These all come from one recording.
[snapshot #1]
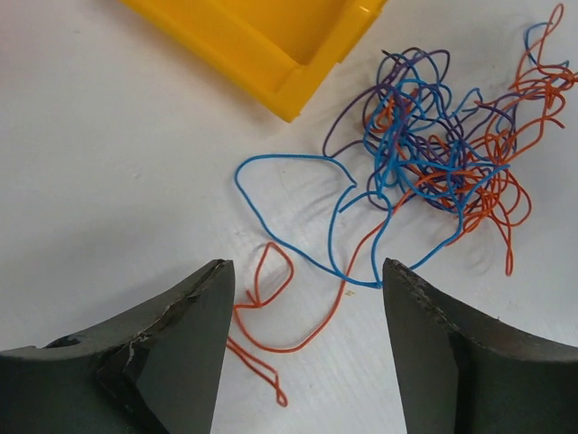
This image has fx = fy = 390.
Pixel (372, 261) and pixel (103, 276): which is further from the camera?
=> pixel (372, 261)
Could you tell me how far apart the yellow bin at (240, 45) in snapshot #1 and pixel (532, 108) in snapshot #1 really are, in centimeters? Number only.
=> 23.9
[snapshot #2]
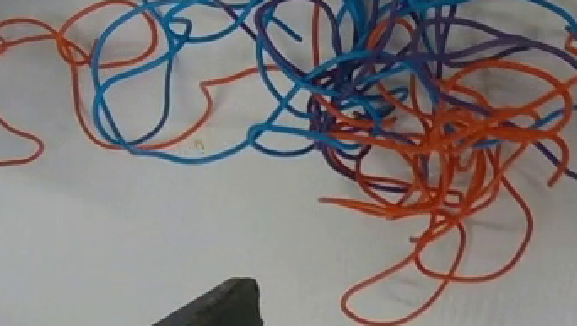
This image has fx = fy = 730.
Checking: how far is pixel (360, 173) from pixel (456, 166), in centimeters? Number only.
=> 3.9
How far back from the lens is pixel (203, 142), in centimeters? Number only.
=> 30.0
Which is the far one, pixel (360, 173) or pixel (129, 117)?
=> pixel (129, 117)
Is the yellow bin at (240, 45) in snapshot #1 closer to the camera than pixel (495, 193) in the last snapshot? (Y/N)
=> Y.
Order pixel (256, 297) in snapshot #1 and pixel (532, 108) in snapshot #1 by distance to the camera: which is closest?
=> pixel (256, 297) in snapshot #1
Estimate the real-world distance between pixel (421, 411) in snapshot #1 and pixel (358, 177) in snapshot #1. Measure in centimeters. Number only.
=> 17.2
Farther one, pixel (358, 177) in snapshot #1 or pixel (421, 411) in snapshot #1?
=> pixel (358, 177) in snapshot #1
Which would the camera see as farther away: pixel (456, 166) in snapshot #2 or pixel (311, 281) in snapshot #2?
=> pixel (311, 281) in snapshot #2
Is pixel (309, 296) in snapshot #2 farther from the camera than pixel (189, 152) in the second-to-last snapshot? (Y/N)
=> Y.
